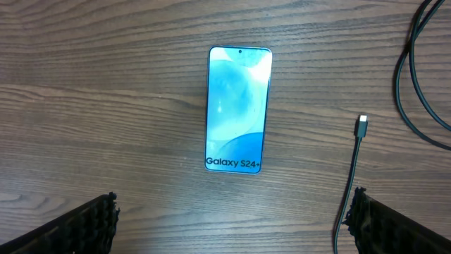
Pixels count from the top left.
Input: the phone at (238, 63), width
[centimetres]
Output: 7.3 cm
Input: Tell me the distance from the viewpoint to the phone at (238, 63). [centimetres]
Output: 27.1 cm
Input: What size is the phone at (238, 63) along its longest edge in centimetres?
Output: 15.6 cm
